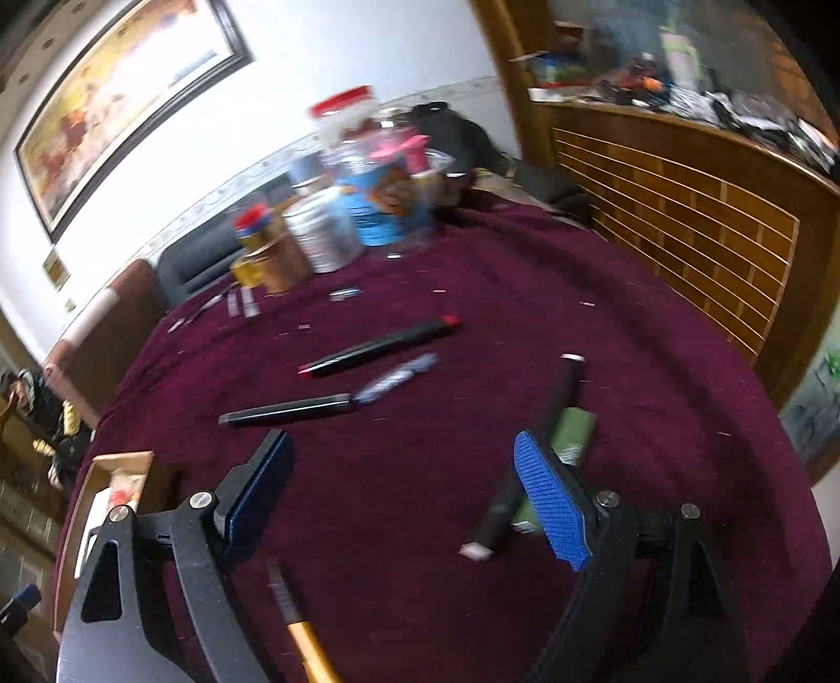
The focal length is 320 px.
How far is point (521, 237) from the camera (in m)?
0.309
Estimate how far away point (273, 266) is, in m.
0.426
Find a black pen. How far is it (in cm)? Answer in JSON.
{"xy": [415, 335], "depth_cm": 27.0}
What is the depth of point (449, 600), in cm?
12.6
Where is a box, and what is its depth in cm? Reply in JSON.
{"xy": [156, 492], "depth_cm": 22.3}
